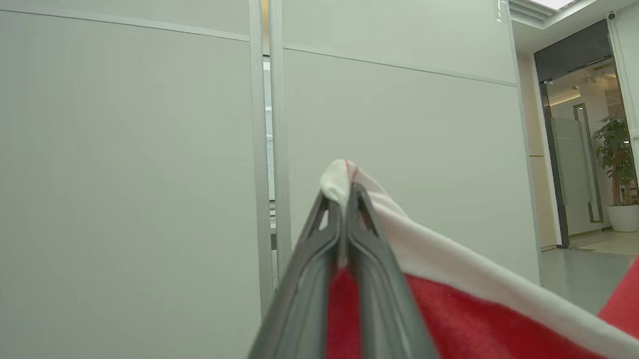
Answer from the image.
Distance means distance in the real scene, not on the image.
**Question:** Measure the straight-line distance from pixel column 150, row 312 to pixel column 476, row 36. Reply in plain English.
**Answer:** The distance separating pixel column 150, row 312 and pixel column 476, row 36 is roughly 138.0 cm.

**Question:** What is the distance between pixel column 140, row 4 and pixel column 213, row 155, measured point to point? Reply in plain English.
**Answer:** A string stretched from pixel column 140, row 4 to pixel column 213, row 155 would measure 38.5 cm.

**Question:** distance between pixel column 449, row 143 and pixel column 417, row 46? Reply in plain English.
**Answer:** Measured in 3D, the distance from pixel column 449, row 143 to pixel column 417, row 46 is 35.3 cm.

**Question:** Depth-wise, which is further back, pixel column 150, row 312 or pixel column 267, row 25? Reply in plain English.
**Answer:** Of the pair pixel column 150, row 312 and pixel column 267, row 25, the one farther out is pixel column 267, row 25.

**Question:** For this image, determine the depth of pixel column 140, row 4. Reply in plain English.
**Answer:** Measured from the camera, pixel column 140, row 4 is 67.9 cm away.

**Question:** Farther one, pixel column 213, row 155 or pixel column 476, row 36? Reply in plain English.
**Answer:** Of the pair pixel column 213, row 155 and pixel column 476, row 36, the one farther out is pixel column 476, row 36.

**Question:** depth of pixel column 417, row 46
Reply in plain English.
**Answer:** Looking through the camera, pixel column 417, row 46 is about 100.0 cm away.

